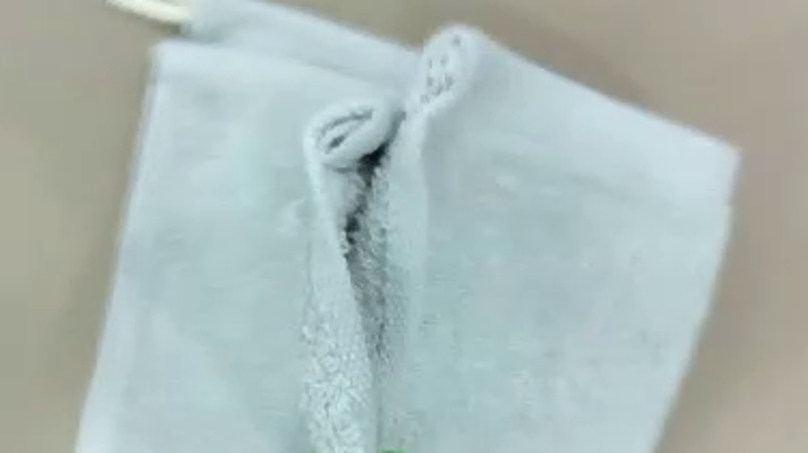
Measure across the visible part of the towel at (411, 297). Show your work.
True span: about 19.4 cm
Edge pixels: (125, 219), (683, 371)
Span in the image = sqrt((683 - 125)^2 + (371 - 219)^2) = 578 px
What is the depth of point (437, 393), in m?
0.240
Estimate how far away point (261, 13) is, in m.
0.236
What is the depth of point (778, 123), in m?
0.249
